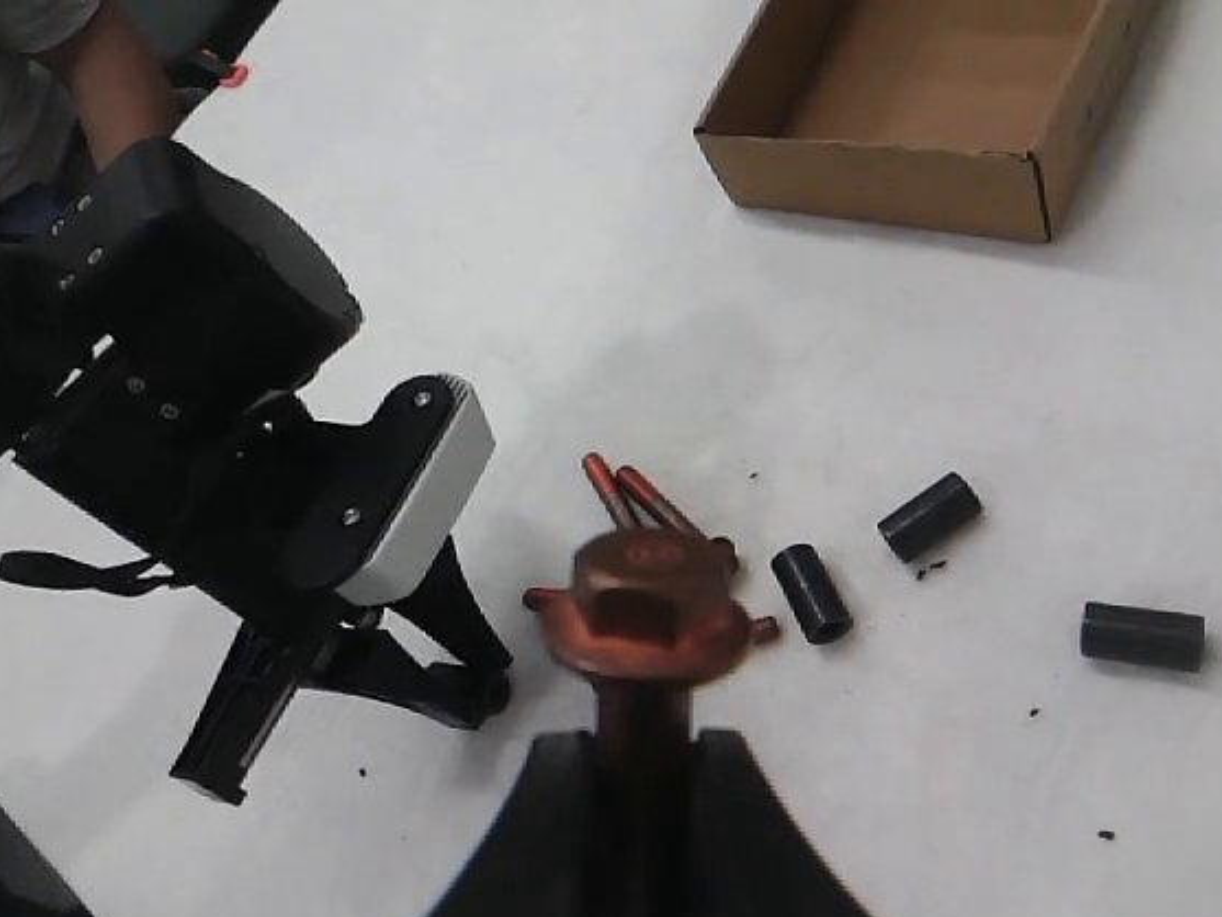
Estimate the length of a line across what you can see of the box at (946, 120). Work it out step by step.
True size ≈ 16.7 cm
Opposite edges: (700, 120), (1109, 120)
Size in the image = 1109 − 700 = 409 px
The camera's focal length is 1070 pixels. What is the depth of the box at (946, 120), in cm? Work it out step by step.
Depth = focal length × true size ÷ size in the image = 1070 × 16.7 ÷ 409 = 43.7 cm
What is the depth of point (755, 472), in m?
0.443
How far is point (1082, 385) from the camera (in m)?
0.402
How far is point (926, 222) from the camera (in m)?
0.454
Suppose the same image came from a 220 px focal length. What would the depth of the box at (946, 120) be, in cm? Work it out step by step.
Depth = focal length × true size ÷ size in the image = 220 × 16.7 ÷ 409 = 9.0 cm
